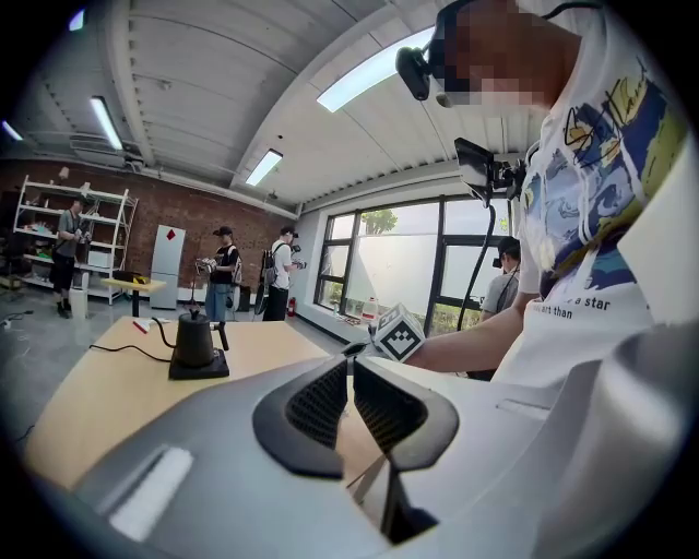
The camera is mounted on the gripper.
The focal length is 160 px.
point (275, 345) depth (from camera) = 74.6 cm
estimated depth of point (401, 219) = 261.3 cm
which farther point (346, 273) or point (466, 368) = point (346, 273)
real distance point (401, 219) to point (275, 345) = 258.5 cm
